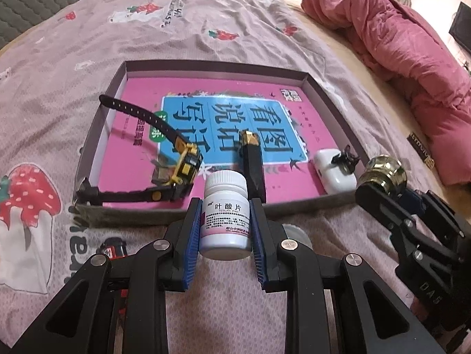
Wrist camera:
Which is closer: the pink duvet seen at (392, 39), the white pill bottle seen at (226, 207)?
The white pill bottle is nearer the lens.
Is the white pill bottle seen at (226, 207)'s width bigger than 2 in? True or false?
False
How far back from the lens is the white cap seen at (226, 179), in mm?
116 mm, roughly.
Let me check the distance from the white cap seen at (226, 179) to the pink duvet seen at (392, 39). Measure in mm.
Around 746 mm, point to point.
